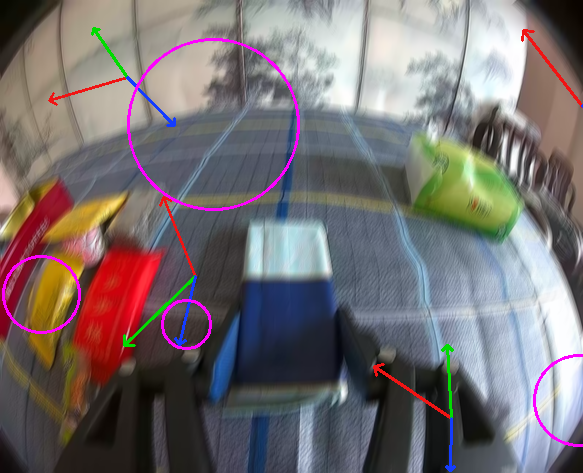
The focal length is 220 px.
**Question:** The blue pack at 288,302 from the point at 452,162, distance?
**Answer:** 19.6 centimeters.

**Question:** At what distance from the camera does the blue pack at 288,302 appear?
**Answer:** 11.2 centimeters.

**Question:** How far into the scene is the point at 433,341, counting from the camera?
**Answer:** 10.9 centimeters.

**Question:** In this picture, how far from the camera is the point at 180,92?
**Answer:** 71.7 centimeters.

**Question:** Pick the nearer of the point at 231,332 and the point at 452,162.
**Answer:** The point at 231,332.

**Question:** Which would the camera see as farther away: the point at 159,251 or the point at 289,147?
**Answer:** The point at 289,147.

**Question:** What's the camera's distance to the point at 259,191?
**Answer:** 20.5 centimeters.

